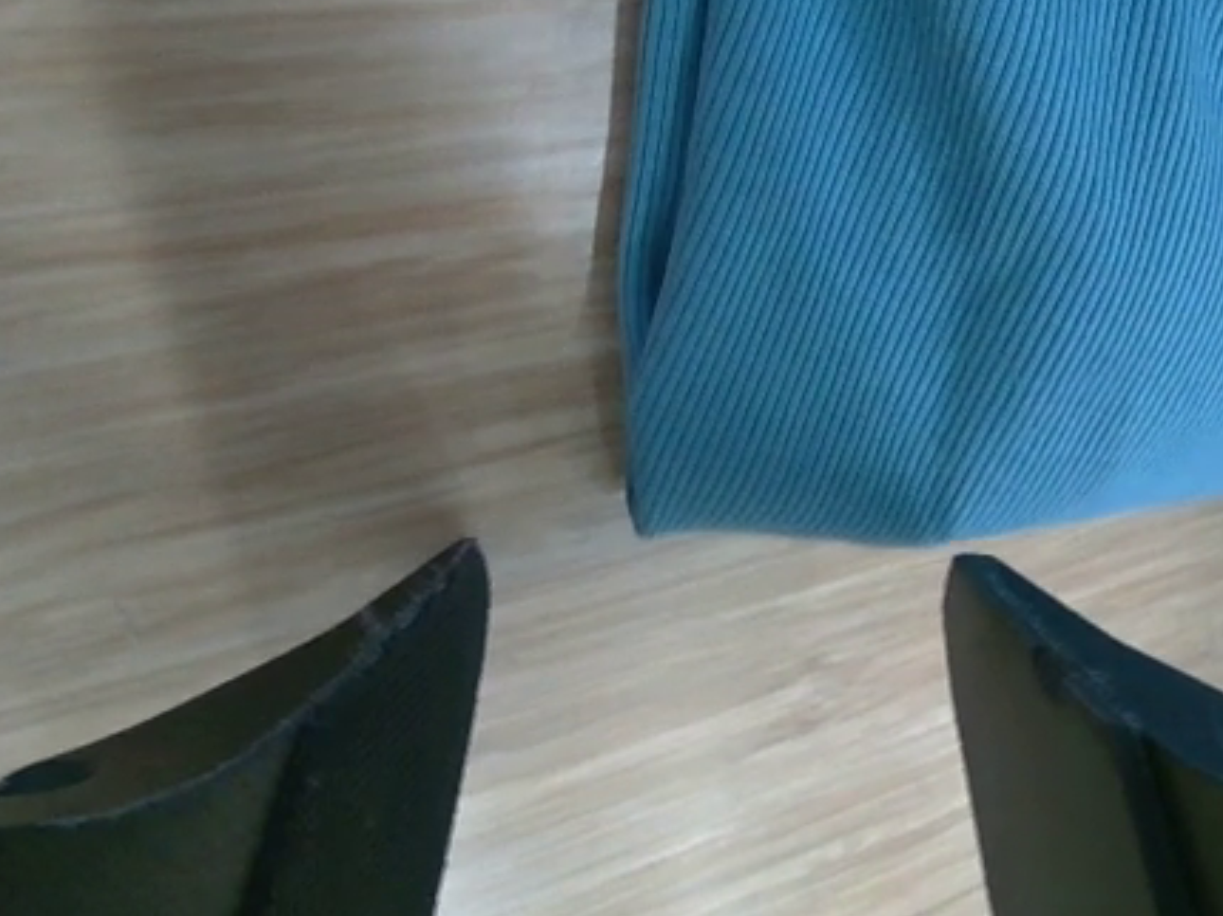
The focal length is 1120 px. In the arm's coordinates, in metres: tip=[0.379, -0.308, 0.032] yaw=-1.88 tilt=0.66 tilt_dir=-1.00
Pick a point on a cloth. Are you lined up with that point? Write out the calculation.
Cloth: at (1122, 115)
Going straight down, the gripper lands at: (696, 543)
Offset right in the image: about 0.041 m
Offset up in the image: about 0.058 m
Image right, in the arm's axes = (cos(yaw), sin(yaw)) = (cos(-1.88), sin(-1.88)) = (-0.304, -0.953)
Image up, in the arm's axes = (-sin(yaw), cos(yaw)) = (0.953, -0.304)
Move = offset right * image right + offset up * image up = 0.041 * (-0.304, -0.953) + 0.058 * (0.953, -0.304) = (0.043, -0.057) m
New position = tip + move = (0.379, -0.308) + (0.043, -0.057) = (0.422, -0.365) m
Distance to move = sqrt(0.043^2 + (-0.057)^2) = 0.071 m
Lined up (within 0.02 m)? 0.071 >= 0.02, so no
